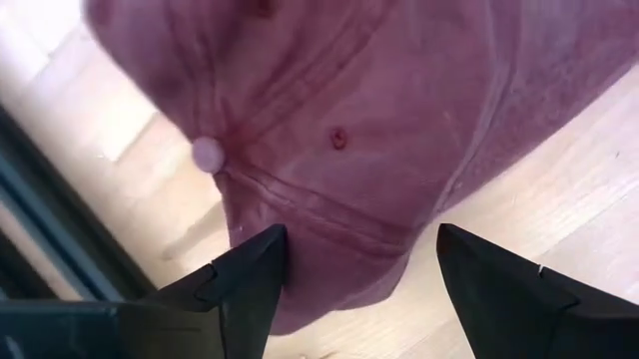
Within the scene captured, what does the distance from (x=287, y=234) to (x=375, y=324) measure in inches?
3.12

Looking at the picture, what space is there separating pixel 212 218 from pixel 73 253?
0.250 ft

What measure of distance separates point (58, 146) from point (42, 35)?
0.062 m

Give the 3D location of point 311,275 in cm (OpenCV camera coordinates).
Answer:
(-0.4, 3.2, 11.3)

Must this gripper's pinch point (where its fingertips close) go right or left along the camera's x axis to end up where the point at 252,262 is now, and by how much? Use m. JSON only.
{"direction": "left", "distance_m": 0.027}

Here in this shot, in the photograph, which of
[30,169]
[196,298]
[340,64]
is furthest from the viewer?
[30,169]

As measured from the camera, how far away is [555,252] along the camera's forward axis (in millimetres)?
148

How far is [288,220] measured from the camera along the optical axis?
0.117 metres

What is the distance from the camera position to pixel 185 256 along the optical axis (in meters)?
0.175

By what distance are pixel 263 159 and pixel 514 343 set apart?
95mm

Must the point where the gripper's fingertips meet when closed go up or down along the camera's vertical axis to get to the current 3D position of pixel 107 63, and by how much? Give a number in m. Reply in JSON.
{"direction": "up", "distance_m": 0.084}

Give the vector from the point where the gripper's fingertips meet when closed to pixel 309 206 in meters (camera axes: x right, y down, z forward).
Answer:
(-0.015, -0.010, 0.007)

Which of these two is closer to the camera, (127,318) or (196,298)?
(127,318)

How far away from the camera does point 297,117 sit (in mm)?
119

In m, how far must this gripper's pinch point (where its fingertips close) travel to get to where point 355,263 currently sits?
0.010

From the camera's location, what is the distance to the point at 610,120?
0.455 feet

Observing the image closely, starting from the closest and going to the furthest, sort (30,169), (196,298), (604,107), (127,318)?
1. (127,318)
2. (196,298)
3. (604,107)
4. (30,169)

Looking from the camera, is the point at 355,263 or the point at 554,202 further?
the point at 554,202

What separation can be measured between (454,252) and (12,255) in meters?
0.229

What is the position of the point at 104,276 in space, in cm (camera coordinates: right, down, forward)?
(-11.4, 4.9, 16.8)

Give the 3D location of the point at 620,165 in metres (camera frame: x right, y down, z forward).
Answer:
(0.131, -0.008, 0.141)

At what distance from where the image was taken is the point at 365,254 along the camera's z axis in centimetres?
11.4

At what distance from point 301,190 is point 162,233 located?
0.103 metres

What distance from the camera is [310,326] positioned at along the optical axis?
6.47 inches

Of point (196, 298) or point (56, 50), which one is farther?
point (56, 50)

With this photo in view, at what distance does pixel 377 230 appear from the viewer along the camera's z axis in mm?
115

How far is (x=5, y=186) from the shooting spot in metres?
0.174
